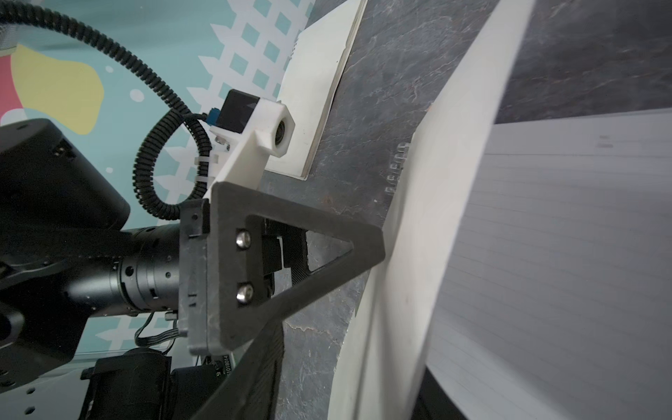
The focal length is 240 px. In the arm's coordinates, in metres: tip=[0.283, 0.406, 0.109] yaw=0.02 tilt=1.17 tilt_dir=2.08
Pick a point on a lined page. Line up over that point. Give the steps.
Lined page: at (564, 254)
Spot straight below the gripper: (441, 338)
Error right in the picture ≈ 0.072 m
Error up in the picture ≈ 0.036 m
Picture right, in the arm's axes = (cos(yaw), sin(yaw)) = (cos(0.02), sin(0.02)) = (1.000, 0.020)
Picture up, in the arm's axes = (-sin(yaw), cos(yaw)) = (-0.020, 1.000)
Move = error right · picture right + error up · picture up = 0.072 · (1.000, 0.020) + 0.036 · (-0.020, 1.000) = (0.071, 0.037) m
New position = tip + move = (0.283, 0.406) + (0.071, 0.037) = (0.354, 0.443) m
Distance to move = √(0.071² + 0.037²) = 0.080 m
Lined up before moving (within 0.02 m)? 0.080 ≥ 0.02, so no
